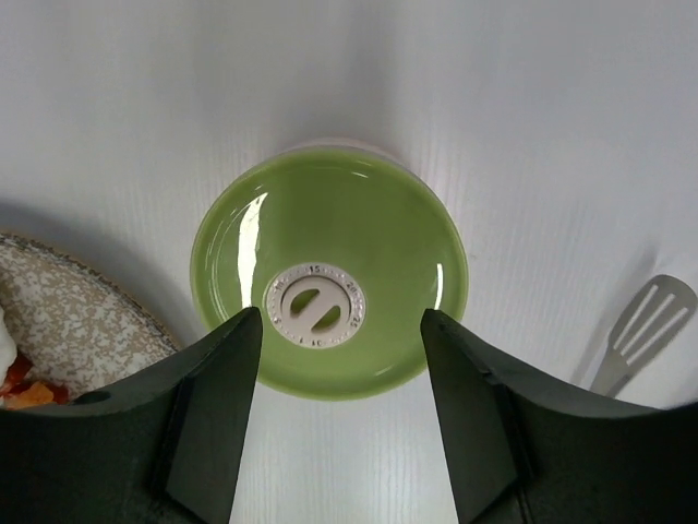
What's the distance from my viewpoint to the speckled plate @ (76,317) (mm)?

254 millimeters

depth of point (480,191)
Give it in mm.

234 millimeters

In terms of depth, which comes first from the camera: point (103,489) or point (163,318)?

point (103,489)

